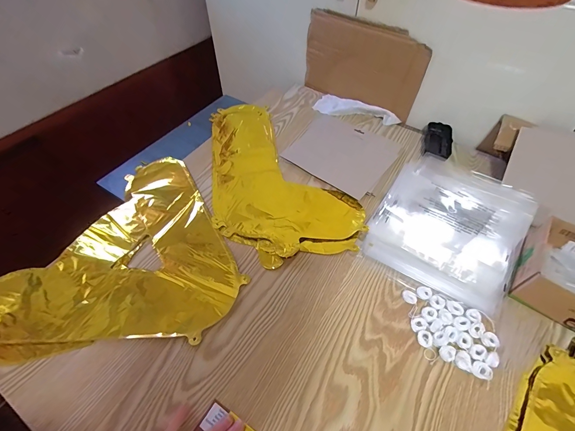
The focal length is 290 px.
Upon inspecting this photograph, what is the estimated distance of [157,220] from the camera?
0.503 m

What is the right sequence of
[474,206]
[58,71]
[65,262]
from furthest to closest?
[58,71] → [474,206] → [65,262]

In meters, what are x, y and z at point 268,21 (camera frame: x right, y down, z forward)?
(-0.075, -0.772, 1.143)

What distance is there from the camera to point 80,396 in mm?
349

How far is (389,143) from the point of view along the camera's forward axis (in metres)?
0.649

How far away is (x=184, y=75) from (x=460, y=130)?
2.849 feet

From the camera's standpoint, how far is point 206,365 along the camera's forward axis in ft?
1.219

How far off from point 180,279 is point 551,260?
0.569 metres

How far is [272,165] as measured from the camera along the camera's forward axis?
1.978ft

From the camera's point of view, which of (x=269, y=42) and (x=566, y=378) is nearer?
(x=566, y=378)

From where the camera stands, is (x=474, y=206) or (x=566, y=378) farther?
(x=474, y=206)

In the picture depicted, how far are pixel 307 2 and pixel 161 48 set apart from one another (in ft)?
2.004

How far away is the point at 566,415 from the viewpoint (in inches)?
13.45

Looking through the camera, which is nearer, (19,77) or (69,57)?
(19,77)

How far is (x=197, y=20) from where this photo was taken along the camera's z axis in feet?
3.606

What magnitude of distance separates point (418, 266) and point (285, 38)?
1.167 m

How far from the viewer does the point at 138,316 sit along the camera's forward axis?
0.408 metres

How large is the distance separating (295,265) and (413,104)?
50.3cm

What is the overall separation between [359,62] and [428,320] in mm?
578

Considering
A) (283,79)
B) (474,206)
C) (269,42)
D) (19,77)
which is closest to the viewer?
(474,206)

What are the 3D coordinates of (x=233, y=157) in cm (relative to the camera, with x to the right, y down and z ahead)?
(-11.4, -12.4, 61.3)

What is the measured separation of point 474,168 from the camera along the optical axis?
1.979ft

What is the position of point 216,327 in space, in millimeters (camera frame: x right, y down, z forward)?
(-98, 155, 399)
